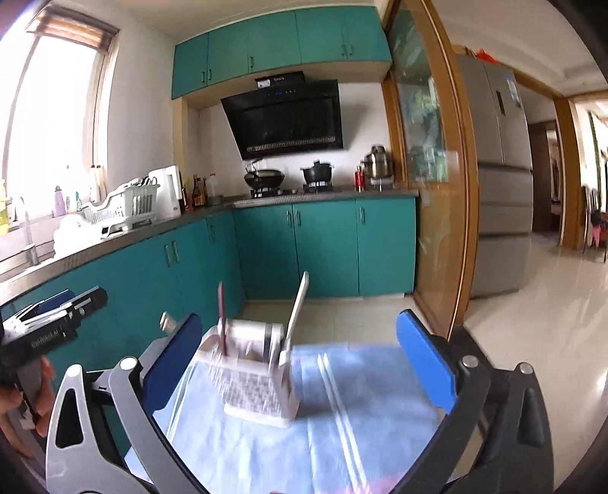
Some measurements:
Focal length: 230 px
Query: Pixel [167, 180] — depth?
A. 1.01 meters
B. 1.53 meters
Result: A. 1.01 meters
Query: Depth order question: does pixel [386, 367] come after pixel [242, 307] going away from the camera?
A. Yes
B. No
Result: B. No
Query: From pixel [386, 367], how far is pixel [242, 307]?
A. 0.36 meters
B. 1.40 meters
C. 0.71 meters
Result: B. 1.40 meters
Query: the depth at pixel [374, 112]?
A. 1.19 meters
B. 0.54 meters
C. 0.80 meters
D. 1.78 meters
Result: D. 1.78 meters
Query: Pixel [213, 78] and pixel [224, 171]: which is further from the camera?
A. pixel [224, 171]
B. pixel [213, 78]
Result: A. pixel [224, 171]
